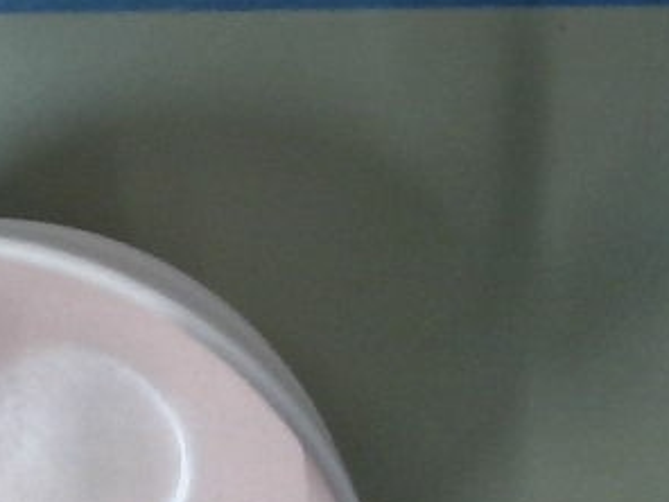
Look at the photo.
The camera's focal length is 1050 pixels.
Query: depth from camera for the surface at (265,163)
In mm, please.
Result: 184 mm.
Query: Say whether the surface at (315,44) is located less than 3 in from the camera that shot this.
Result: No.
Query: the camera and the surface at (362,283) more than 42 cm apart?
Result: No.
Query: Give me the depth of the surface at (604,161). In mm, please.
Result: 183 mm.
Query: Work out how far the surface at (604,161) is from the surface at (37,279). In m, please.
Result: 0.098 m.
